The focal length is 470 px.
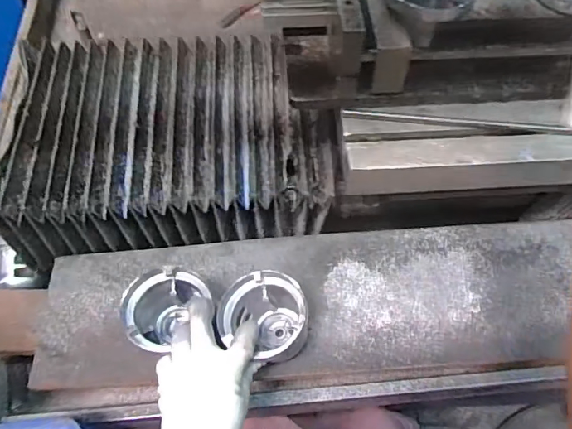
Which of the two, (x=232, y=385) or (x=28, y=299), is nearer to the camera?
(x=232, y=385)

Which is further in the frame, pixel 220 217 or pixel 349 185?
pixel 220 217

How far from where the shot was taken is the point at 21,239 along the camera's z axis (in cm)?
56.8

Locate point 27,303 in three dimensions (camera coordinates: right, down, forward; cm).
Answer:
(-31.7, 11.1, 59.7)

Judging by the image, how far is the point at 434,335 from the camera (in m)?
0.54

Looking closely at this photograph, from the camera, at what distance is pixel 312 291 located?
56.9 centimetres

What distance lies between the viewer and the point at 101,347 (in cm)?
54.4

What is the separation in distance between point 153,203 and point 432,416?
0.91 m

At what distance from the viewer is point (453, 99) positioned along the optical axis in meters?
0.50

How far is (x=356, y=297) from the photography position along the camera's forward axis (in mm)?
563

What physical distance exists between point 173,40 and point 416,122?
1.214 ft

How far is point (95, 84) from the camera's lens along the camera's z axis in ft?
2.08

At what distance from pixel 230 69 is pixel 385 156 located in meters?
0.29

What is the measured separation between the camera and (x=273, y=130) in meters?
0.60

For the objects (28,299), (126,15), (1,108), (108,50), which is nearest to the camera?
(28,299)

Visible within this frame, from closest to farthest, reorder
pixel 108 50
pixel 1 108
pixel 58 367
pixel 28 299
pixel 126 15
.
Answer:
pixel 58 367, pixel 28 299, pixel 108 50, pixel 1 108, pixel 126 15

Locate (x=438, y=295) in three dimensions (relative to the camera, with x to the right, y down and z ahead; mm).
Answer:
(189, 100, 562)

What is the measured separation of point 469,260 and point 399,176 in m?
0.18

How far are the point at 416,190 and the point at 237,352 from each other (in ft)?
0.82

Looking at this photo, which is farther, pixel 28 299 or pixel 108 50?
pixel 108 50

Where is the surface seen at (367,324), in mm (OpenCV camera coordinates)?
(98, 132, 547)

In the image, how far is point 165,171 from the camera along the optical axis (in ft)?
1.86

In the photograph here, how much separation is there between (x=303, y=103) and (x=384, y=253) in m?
0.22
